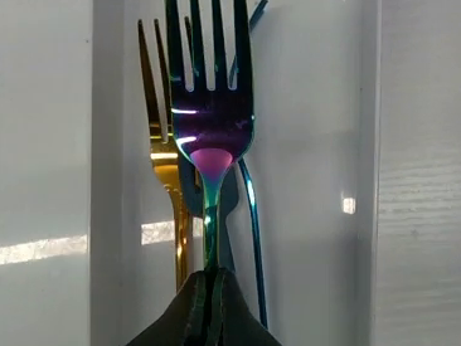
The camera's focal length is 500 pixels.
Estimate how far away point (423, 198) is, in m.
0.204
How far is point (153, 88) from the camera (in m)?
0.201
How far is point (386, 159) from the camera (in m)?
0.204
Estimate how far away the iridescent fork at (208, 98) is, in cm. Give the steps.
Physical size ≈ 2.4 cm
Endpoints: (172, 101), (252, 96)
Size in pixels = √((252 − 172)² + (101 − 96)²) = 80 px
Distance = focal length × physical size / size in pixels = 500 × 2.4 / 80 = 15.0 cm
